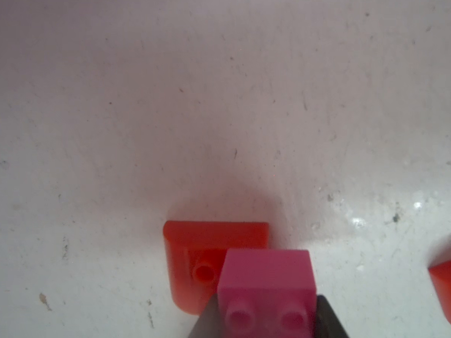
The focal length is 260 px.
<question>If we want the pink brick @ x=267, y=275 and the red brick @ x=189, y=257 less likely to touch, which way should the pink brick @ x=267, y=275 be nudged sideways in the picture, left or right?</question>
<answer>Right</answer>
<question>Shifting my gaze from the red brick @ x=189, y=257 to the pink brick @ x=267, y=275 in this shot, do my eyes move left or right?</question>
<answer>Right</answer>
